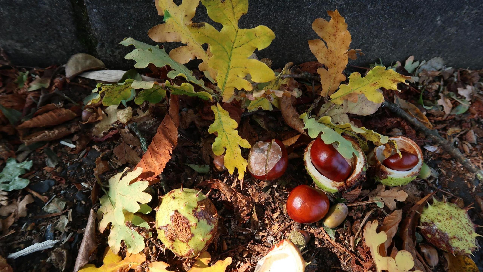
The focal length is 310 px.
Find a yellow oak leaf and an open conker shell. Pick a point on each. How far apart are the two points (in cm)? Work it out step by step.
Yellow oak leaf: at (331, 50), depth ≈ 26.3 cm
Open conker shell: at (339, 182), depth ≈ 26.6 cm
Offset in the image plane ≈ 11.3 cm
Depth offset = 26.6 - 26.3 = 0.3 cm
Straight-line distance = sqrt(offset in the image plane^2 + depth offset^2) = sqrt(11.3^2 + 0.3^2) = 11.3 cm
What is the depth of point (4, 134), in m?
0.266
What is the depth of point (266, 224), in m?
0.270
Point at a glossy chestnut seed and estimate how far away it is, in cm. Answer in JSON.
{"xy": [329, 161], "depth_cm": 25.8}
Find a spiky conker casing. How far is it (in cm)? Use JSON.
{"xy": [186, 221], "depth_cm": 22.4}
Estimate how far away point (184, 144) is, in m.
0.288
